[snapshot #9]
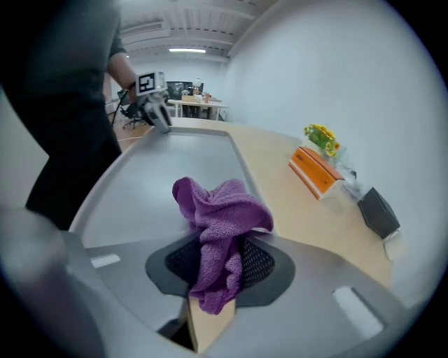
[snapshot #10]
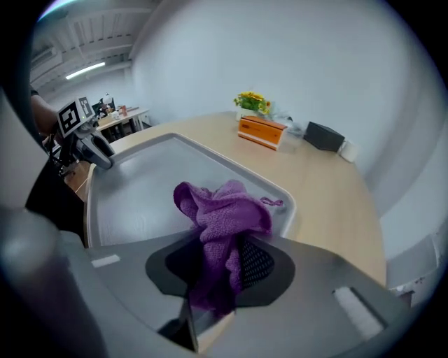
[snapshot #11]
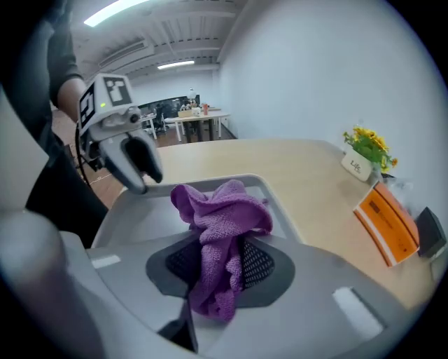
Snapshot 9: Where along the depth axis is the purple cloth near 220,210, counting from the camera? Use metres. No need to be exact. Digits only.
0.09
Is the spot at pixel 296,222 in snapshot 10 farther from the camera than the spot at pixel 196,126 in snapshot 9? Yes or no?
No.
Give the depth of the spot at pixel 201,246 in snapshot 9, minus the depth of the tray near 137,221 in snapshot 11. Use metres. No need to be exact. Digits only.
-0.04
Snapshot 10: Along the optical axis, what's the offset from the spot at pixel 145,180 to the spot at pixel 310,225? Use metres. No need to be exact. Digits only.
-0.04
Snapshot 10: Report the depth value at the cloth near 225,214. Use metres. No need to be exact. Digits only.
0.09
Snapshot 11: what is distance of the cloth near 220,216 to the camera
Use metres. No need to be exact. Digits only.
0.08
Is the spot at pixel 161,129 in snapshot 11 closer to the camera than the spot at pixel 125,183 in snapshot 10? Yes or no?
No.
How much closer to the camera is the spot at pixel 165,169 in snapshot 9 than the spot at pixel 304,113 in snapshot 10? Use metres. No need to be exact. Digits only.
0.33
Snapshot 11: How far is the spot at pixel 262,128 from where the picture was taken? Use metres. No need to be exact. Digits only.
1.31
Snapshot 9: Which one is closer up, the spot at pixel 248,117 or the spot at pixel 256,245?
spot at pixel 256,245
